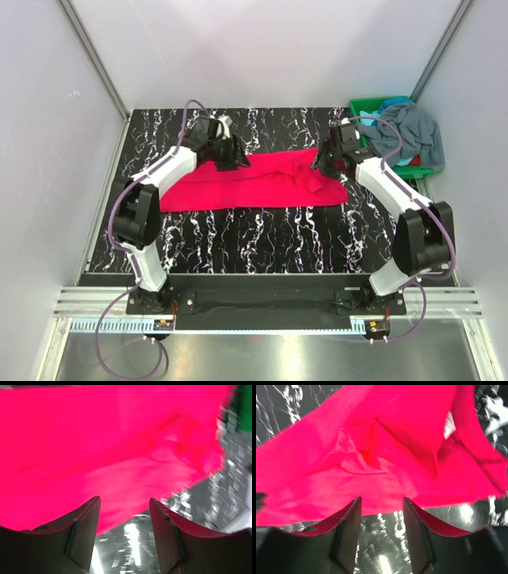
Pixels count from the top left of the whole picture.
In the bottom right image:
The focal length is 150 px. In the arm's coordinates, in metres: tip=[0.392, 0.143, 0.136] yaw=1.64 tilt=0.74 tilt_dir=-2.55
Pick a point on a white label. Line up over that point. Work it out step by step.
White label: at (447, 424)
Where the gripper would land: (405, 482)
Offset right in the image: about 0.049 m
Offset up in the image: about 0.077 m
Image right, in the arm's axes = (cos(yaw), sin(yaw)) = (cos(1.64), sin(1.64)) = (-0.069, 0.998)
Image up, in the arm's axes = (-sin(yaw), cos(yaw)) = (-0.998, -0.069)
Move = offset right * image right + offset up * image up = 0.049 * (-0.069, 0.998) + 0.077 * (-0.998, -0.069) = (-0.080, 0.044) m
Goal = tip + move = (0.392, 0.143) + (-0.080, 0.044) = (0.312, 0.187) m
Distance to move = sqrt((-0.080)^2 + 0.044^2) = 0.091 m
Lined up before moving (within 0.02 m)? 0.091 >= 0.02, so no
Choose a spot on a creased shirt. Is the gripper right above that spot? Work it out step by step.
Creased shirt: at (386, 460)
Where the gripper would land: (405, 482)
Offset right in the image: about -0.037 m
Offset up in the image: about 0.028 m
Image right, in the arm's axes = (cos(yaw), sin(yaw)) = (cos(1.64), sin(1.64)) = (-0.069, 0.998)
Image up, in the arm's axes = (-sin(yaw), cos(yaw)) = (-0.998, -0.069)
Move = offset right * image right + offset up * image up = -0.037 * (-0.069, 0.998) + 0.028 * (-0.998, -0.069) = (-0.025, -0.039) m
Goal = tip + move = (0.392, 0.143) + (-0.025, -0.039) = (0.367, 0.104) m
Distance to move = sqrt((-0.025)^2 + (-0.039)^2) = 0.046 m
Lined up (within 0.02 m)? 0.046 >= 0.02, so no
